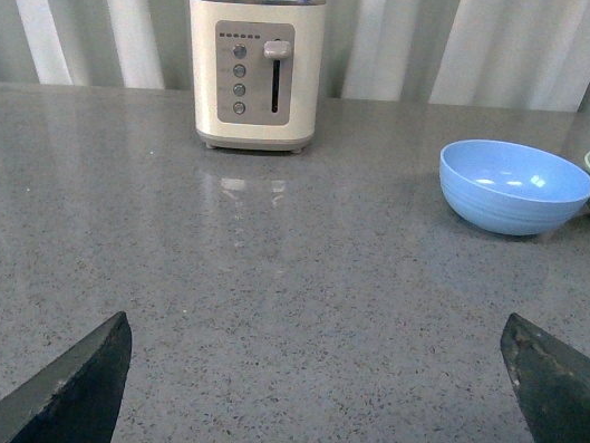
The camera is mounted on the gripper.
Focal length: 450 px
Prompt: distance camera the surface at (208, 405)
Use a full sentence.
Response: The depth of the surface at (208, 405) is 24.2 centimetres.

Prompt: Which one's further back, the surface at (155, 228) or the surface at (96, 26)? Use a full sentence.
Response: Of the two, the surface at (155, 228) and the surface at (96, 26), the farther is the surface at (96, 26).

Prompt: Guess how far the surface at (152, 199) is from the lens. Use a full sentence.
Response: The camera is separated from the surface at (152, 199) by 44.9 centimetres.

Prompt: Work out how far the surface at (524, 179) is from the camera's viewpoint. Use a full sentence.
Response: The camera depth at the surface at (524, 179) is 46.6 centimetres.

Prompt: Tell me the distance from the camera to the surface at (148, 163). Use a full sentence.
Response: The range from the camera to the surface at (148, 163) is 52.2 centimetres.

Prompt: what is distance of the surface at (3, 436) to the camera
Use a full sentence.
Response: The depth of the surface at (3, 436) is 6.0 centimetres.

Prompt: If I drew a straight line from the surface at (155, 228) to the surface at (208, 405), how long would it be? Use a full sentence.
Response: The direct distance between the surface at (155, 228) and the surface at (208, 405) works out to 20.2 centimetres.

